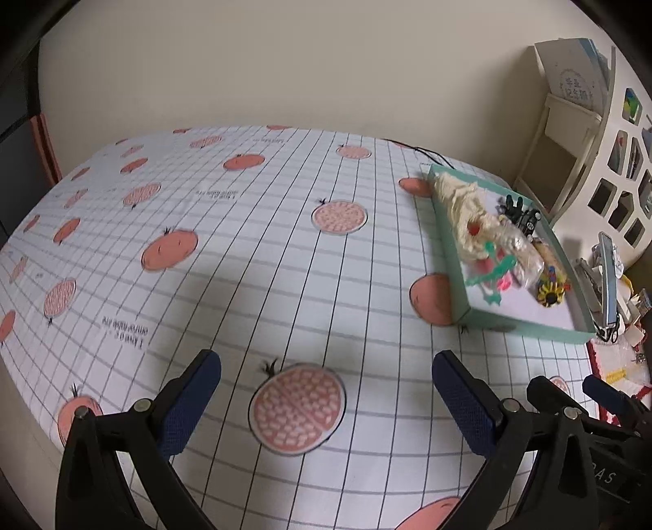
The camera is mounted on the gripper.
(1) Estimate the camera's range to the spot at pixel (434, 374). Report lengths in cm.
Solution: 10.4
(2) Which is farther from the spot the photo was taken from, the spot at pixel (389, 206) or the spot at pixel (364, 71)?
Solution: spot at pixel (364, 71)
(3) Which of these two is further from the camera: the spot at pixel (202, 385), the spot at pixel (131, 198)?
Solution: spot at pixel (131, 198)
